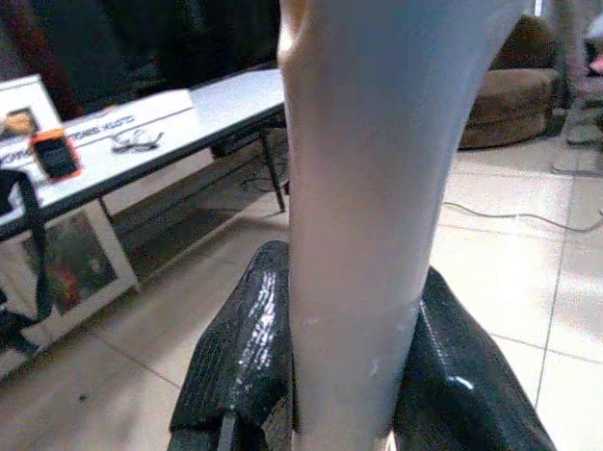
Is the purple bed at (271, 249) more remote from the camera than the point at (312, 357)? No purple bed in view, so I can't say.
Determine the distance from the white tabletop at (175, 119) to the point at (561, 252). 1144 mm
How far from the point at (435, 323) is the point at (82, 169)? 791 mm
